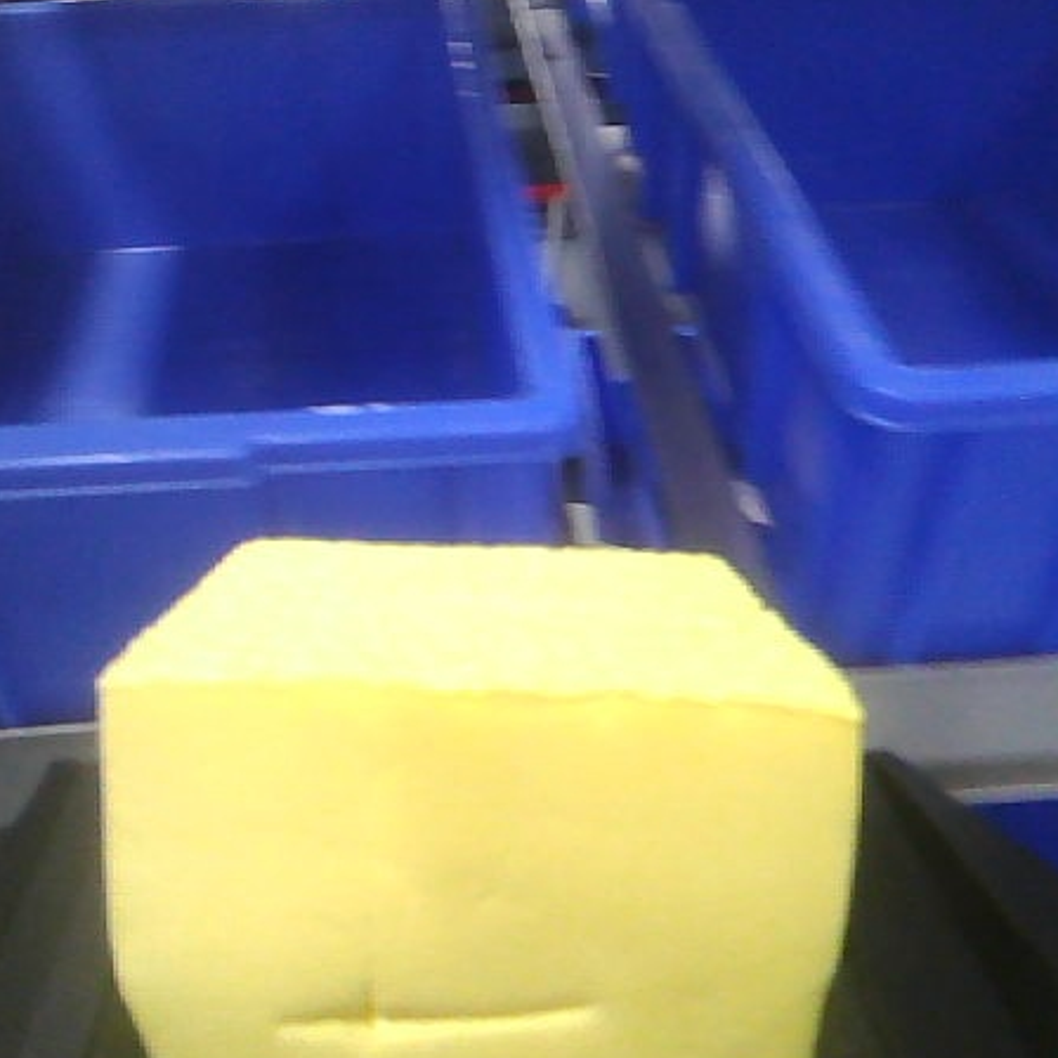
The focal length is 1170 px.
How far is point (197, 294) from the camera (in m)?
0.789
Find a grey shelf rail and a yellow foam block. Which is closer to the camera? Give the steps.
Grey shelf rail: pixel (1040, 712), depth ≈ 52.7 cm
Yellow foam block: pixel (478, 820), depth ≈ 8.2 cm
Compare the depths: 8.2 < 52.7
Answer: yellow foam block
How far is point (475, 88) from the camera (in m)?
0.632
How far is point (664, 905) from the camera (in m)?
0.085
